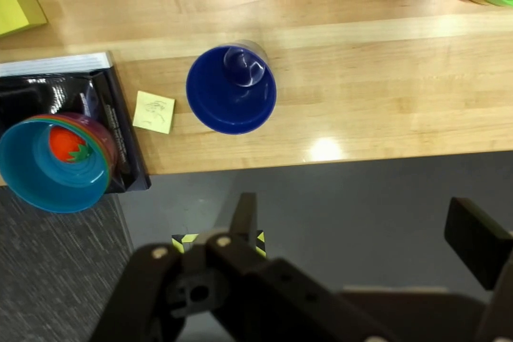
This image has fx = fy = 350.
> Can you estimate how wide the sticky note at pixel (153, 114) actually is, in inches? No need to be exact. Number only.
2
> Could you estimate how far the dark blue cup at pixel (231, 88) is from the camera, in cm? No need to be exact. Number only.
46
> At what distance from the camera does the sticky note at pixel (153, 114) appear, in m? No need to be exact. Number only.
0.49
